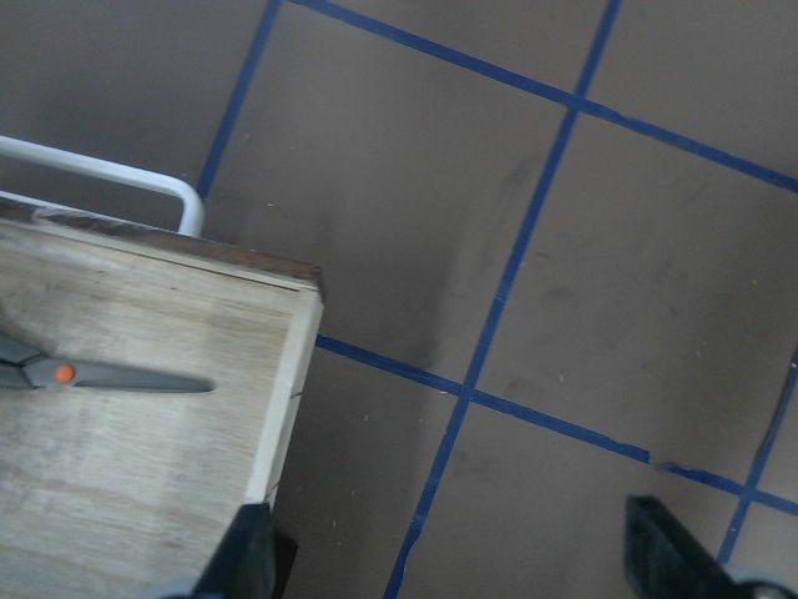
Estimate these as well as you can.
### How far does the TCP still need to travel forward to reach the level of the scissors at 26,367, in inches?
6.5 inches

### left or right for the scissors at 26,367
left

